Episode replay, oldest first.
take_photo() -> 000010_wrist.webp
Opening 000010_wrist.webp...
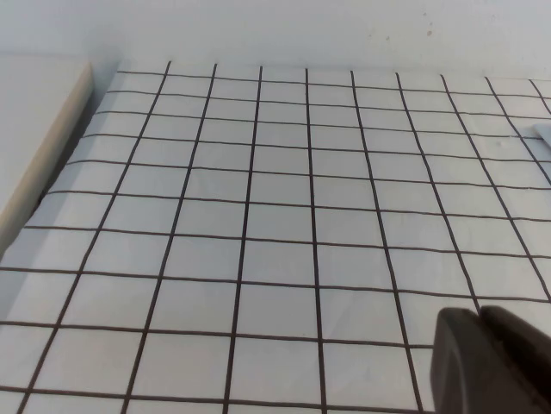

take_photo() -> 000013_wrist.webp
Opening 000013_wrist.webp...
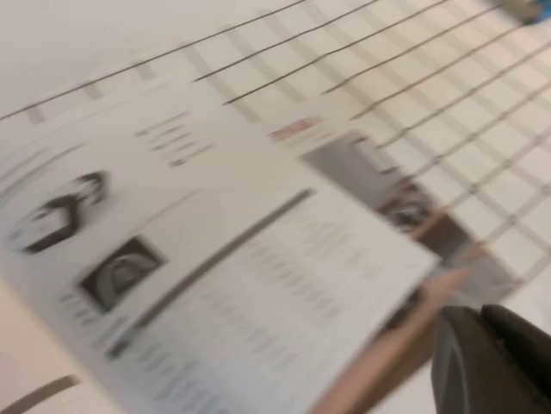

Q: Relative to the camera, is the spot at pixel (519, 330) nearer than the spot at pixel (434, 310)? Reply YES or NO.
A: YES
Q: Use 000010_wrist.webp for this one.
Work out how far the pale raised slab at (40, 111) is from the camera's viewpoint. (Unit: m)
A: 0.469
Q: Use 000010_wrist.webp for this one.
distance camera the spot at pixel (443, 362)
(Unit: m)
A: 0.106
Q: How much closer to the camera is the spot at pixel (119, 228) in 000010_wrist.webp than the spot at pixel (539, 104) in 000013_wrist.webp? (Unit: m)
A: 0.120
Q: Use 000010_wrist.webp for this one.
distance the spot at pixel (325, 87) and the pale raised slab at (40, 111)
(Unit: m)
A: 0.273
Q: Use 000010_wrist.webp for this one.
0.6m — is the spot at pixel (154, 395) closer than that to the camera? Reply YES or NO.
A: YES
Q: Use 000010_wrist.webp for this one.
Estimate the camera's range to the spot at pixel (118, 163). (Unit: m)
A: 0.420
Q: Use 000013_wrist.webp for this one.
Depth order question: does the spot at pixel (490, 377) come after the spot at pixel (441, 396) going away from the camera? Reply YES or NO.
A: NO
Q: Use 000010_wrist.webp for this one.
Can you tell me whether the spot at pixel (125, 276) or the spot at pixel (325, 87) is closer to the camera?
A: spot at pixel (125, 276)
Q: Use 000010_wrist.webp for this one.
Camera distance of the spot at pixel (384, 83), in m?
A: 0.548
